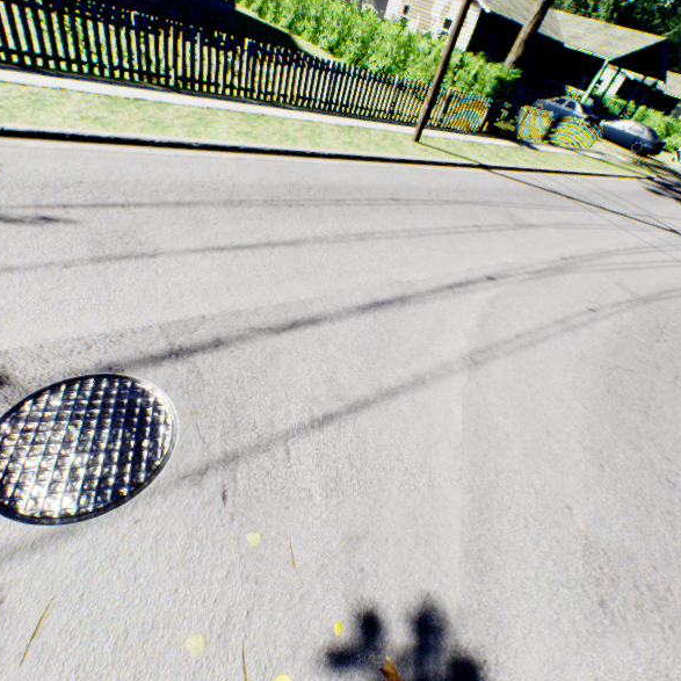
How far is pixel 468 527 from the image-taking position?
2.88 meters

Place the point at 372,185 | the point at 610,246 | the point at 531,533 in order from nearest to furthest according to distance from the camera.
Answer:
the point at 531,533
the point at 372,185
the point at 610,246

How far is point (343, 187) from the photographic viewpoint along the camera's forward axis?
7.21 m

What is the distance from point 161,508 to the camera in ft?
7.95

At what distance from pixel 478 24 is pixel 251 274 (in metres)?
32.0

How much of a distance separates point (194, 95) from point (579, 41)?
3598 centimetres

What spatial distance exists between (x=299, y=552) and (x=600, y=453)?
3225mm

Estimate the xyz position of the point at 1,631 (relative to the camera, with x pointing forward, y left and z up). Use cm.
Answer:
(186, 166, -143)

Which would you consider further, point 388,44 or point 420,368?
point 388,44

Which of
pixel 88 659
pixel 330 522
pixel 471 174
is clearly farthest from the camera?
pixel 471 174

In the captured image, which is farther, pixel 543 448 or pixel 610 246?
pixel 610 246

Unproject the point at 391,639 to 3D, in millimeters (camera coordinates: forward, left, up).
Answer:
(2255, -302, -1775)

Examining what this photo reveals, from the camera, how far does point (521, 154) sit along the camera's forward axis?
13.9m

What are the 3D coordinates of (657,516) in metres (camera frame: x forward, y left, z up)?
(3.43, -2.88, -1.60)

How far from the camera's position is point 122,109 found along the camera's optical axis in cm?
680

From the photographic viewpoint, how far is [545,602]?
2638mm

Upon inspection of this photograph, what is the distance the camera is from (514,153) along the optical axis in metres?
13.7

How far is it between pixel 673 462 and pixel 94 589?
527cm

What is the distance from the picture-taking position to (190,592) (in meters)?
2.16

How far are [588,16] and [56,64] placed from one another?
292 ft

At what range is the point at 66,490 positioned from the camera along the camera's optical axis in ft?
7.73

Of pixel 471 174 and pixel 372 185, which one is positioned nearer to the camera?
pixel 372 185

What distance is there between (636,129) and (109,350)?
34.3 meters
